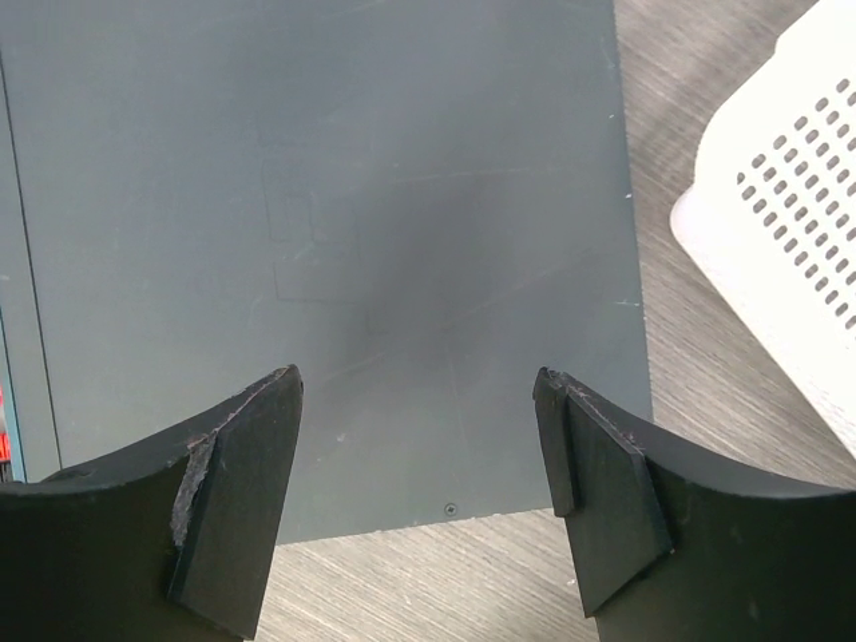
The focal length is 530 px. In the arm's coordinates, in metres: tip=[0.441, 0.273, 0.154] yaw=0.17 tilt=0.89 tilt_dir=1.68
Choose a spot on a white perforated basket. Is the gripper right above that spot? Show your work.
White perforated basket: at (759, 190)
Spot straight below the gripper: (409, 363)
Offset right in the image ≈ 0.193 m
Offset up in the image ≈ 0.093 m
Image right, in the arm's axes = (cos(yaw), sin(yaw)) = (cos(0.17), sin(0.17)) = (0.986, 0.169)
Image up, in the arm's axes = (-sin(yaw), cos(yaw)) = (-0.169, 0.986)
Move = offset right × image right + offset up × image up = 0.193 × (0.986, 0.169) + 0.093 × (-0.169, 0.986) = (0.175, 0.124) m
Goal = tip + move = (0.441, 0.273) + (0.175, 0.124) = (0.616, 0.397) m
Length of the move = √(0.175² + 0.124²) = 0.214 m
Lined up (within 0.02 m)? 0.214 ≥ 0.02, so no
